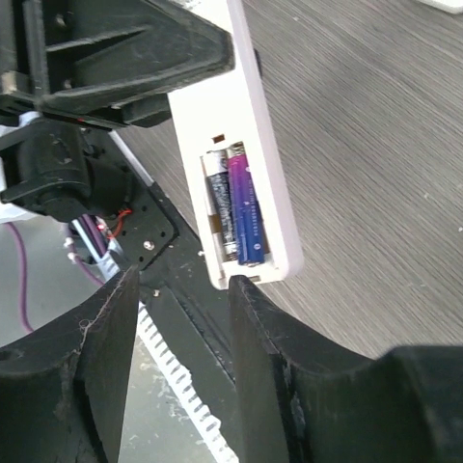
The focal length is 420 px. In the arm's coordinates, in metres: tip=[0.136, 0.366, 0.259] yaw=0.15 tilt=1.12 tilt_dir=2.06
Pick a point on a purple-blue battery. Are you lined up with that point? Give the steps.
Purple-blue battery: at (243, 192)
Spot straight below the gripper: (353, 284)
Offset right in the picture ≈ 0.015 m (measured in the arm's xy plane; from this camera angle, the point appears left of the landing spot)
Offset up in the picture ≈ 0.034 m
Picture right, in the arm's axes = (cos(yaw), sin(yaw)) = (cos(0.15), sin(0.15)) = (0.989, 0.149)
Picture up, in the arm's axes = (-sin(yaw), cos(yaw)) = (-0.149, 0.989)
Move = offset right · picture right + offset up · picture up = 0.015 · (0.989, 0.149) + 0.034 · (-0.149, 0.989) = (0.010, 0.036) m
New position = tip + move = (0.136, 0.366) + (0.010, 0.036) = (0.146, 0.402) m
Length of the move = √(0.010² + 0.036²) = 0.037 m
Lined up (within 0.02 m)? 0.037 ≥ 0.02, so no
